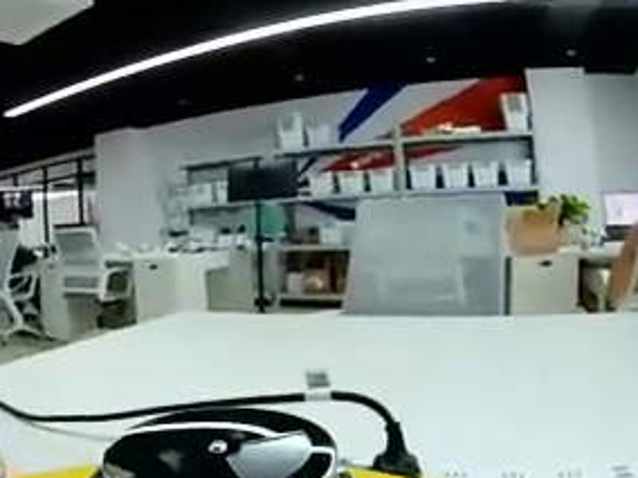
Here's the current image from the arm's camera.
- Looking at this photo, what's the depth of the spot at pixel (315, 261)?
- 515 centimetres
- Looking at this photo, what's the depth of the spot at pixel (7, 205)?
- 403 centimetres
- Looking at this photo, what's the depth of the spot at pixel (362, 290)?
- 135 centimetres
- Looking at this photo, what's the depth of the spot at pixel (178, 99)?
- 519 centimetres
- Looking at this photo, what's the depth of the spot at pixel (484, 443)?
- 34 centimetres
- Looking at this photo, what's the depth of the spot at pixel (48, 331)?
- 340 centimetres
